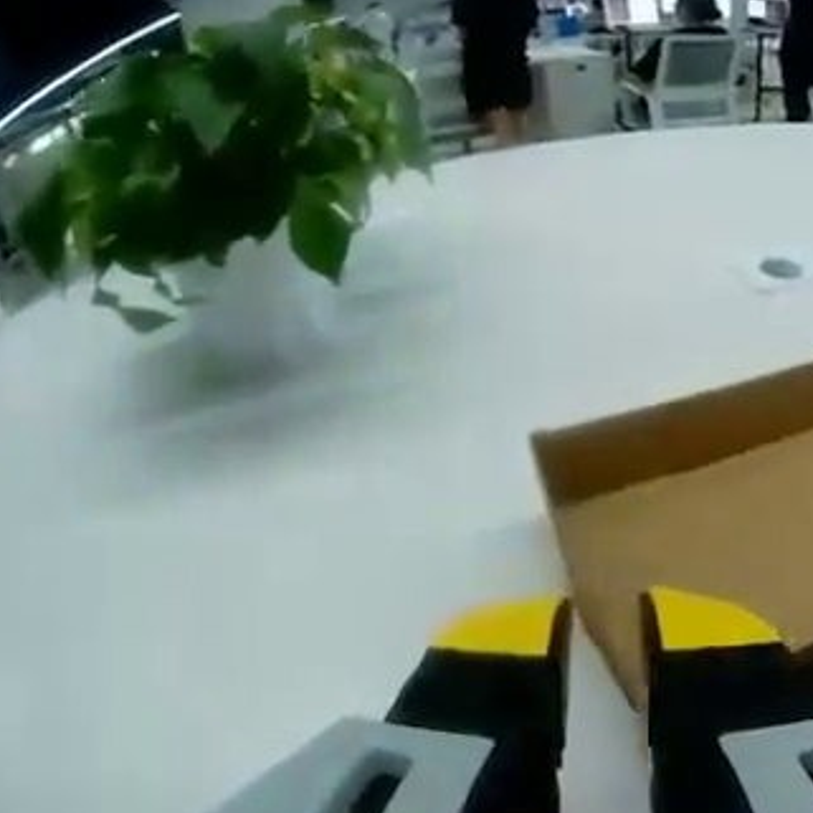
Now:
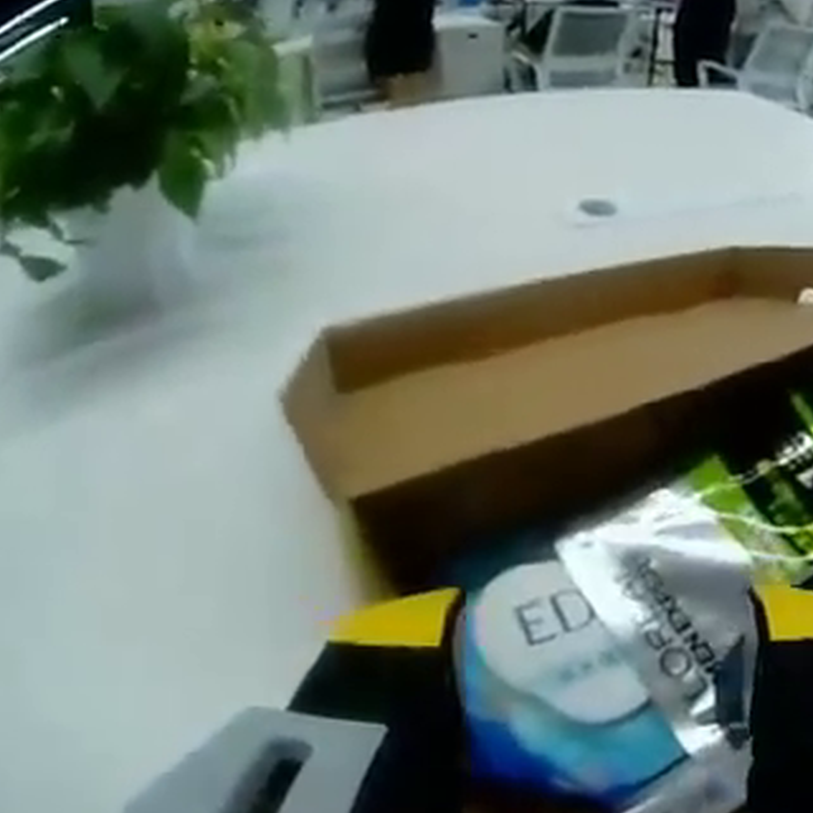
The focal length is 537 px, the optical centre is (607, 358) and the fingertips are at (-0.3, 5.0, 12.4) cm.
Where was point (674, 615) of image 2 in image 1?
out of view
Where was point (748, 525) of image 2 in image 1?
out of view
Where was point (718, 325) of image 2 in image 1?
out of view
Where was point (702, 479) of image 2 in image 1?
out of view
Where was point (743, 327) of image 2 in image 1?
out of view
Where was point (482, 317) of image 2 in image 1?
[716, 419]
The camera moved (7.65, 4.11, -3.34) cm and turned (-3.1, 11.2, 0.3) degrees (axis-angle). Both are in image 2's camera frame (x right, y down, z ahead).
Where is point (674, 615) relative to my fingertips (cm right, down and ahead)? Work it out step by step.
Same point in image 1: out of view, so can't triangulate
Depth ≈ 19.0 cm
Right of the camera ≈ 2.6 cm
Down from the camera ≈ 10.0 cm
From the fingertips = (right, down, depth) − fingertips = (2.6, 10.0, 19.0) − (-0.3, 5.0, 12.4) = (2.9, 5.0, 6.6) cm
Would closing now pinch that exact spot? no
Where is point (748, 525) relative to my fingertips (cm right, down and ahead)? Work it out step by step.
Same point in image 1: out of view, so can't triangulate
Depth ≈ 21.3 cm
Right of the camera ≈ 6.0 cm
Down from the camera ≈ 7.1 cm
From the fingertips = (right, down, depth) − fingertips = (6.0, 7.1, 21.3) − (-0.3, 5.0, 12.4) = (6.3, 2.1, 8.9) cm
Would closing now pinch that exact spot? no
